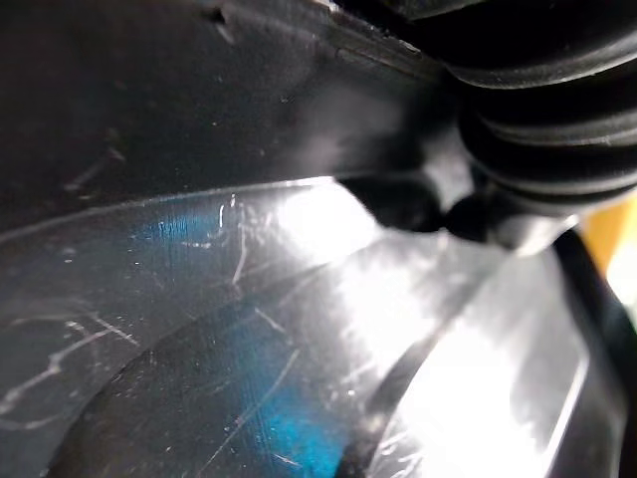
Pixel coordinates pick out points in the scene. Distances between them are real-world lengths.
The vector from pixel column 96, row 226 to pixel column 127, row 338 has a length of one inch.
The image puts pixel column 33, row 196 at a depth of two inches.
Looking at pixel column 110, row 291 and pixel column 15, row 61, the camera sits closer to pixel column 15, row 61.
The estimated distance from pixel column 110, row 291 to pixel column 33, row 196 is one inch.
